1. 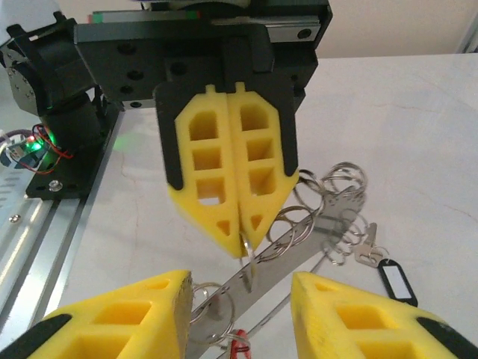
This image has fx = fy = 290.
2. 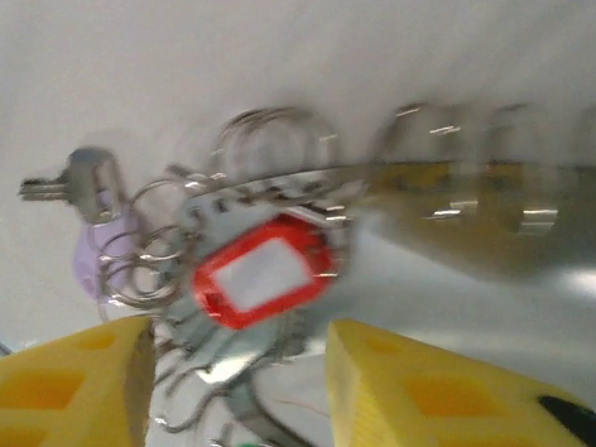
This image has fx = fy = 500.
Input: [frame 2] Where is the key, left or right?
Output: left
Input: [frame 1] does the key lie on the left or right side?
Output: right
